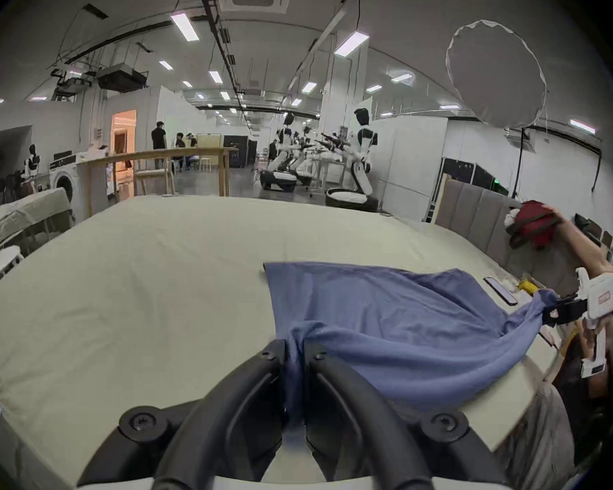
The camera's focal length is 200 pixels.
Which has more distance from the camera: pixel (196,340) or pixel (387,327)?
pixel (387,327)
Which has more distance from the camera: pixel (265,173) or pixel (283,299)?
pixel (265,173)
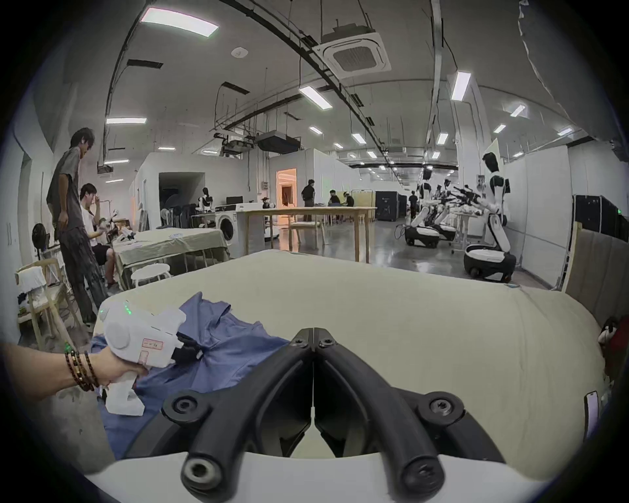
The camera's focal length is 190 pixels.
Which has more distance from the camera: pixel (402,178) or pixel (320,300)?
pixel (402,178)
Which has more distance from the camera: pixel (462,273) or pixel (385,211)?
pixel (385,211)
